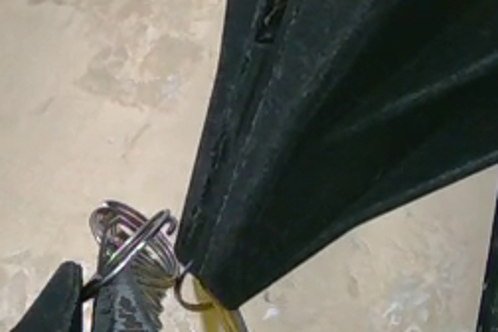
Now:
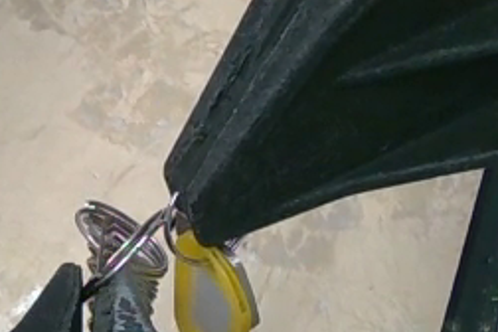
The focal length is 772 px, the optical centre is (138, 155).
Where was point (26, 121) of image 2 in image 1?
[34, 96]
